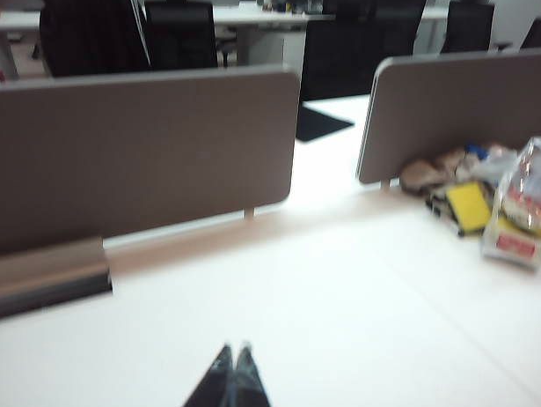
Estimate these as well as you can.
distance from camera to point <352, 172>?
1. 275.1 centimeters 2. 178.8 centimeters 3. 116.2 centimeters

3

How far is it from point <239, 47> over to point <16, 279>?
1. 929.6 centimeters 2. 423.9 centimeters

2

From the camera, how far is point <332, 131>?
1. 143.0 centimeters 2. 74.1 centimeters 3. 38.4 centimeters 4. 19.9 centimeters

1

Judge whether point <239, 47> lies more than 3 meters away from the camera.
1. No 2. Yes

2

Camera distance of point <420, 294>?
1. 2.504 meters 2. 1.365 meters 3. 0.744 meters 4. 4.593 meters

3

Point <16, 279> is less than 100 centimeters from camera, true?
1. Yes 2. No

1

